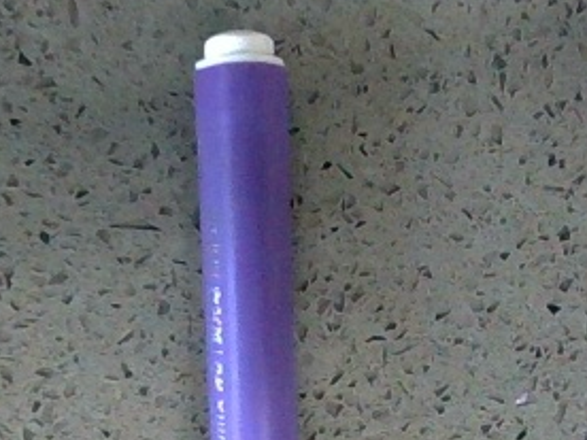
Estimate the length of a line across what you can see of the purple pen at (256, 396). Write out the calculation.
Actual span ≈ 1.5 cm
Opposite edges: (208, 398), (295, 395)
Apparent span = √((295 − 208)² + (398 − 395)²) = 87 px
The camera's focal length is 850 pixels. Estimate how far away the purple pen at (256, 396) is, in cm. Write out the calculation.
Depth = focal length × actual span ÷ apparent span = 850 × 1.5 ÷ 87 = 14.7 cm
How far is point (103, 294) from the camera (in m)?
0.156
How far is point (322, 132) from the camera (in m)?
0.157
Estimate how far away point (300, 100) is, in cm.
15.6
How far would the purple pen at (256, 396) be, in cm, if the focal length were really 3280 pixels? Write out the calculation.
Depth = focal length × actual span ÷ apparent span = 3280 × 1.5 ÷ 87 = 56.6 cm
